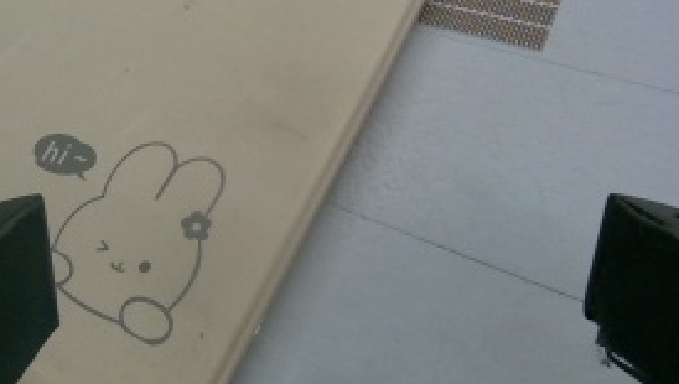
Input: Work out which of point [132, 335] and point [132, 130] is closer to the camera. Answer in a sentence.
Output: Looking at point [132, 335] and point [132, 130], the camera sits closer to point [132, 335].
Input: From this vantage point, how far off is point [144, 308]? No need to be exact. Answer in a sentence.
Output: Relative to the camera, point [144, 308] sits at a depth of 0.18 m.
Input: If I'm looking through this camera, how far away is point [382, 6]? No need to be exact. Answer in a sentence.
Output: Judging by eye, point [382, 6] is 0.24 m from the camera.
